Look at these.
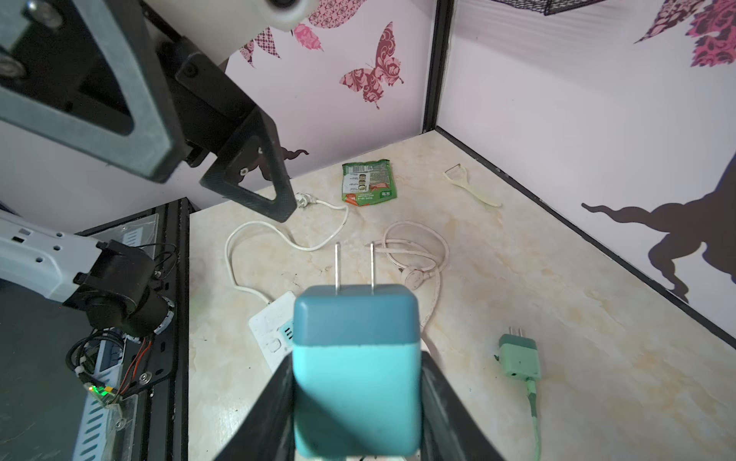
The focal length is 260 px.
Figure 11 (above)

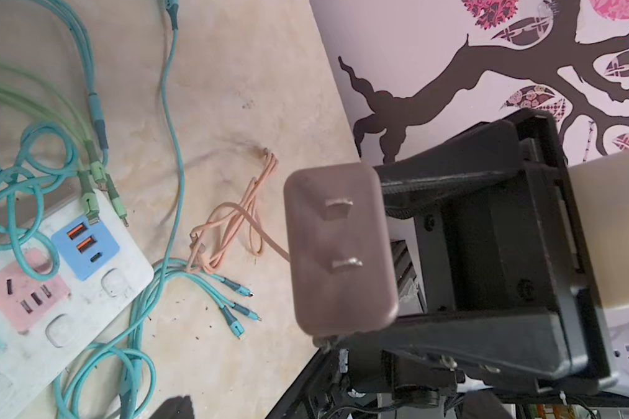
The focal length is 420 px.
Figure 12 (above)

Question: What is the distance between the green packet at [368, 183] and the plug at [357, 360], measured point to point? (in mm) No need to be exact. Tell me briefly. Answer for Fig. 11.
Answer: Around 560 millimeters, point to point.

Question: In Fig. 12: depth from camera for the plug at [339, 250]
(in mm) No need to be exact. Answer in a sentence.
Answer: I'd estimate 106 millimeters.

